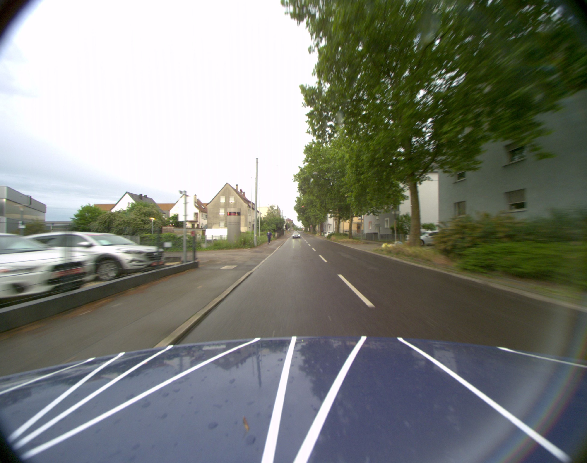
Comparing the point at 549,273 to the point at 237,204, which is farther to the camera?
the point at 237,204

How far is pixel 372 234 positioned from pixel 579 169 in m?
24.6

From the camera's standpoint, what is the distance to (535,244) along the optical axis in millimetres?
5492

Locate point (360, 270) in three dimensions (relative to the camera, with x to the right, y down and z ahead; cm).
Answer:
(273, 152, 848)

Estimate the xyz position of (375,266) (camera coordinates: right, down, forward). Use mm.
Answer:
(3675, 1473, 9400)

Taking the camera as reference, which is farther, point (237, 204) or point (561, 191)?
point (237, 204)

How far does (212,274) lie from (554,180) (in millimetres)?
15455

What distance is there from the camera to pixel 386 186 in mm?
13856

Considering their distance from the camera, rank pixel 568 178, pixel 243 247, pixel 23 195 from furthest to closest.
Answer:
1. pixel 23 195
2. pixel 243 247
3. pixel 568 178

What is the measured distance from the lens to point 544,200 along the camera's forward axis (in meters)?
9.65

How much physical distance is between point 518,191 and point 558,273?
9.59m

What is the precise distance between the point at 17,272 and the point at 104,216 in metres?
54.3

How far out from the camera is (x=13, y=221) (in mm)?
32029

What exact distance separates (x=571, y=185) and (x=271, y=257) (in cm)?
1475

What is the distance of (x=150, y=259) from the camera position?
700 centimetres

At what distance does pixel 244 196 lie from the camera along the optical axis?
2224 inches

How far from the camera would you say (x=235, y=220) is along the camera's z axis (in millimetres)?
20645

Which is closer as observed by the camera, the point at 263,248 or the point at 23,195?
the point at 263,248

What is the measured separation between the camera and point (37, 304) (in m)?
3.96

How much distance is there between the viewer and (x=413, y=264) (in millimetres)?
8740

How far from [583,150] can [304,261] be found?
1254 cm

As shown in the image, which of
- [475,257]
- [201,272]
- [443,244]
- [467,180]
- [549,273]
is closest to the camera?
[549,273]

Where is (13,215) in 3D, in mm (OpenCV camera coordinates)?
(-44067, -2903, 32315)
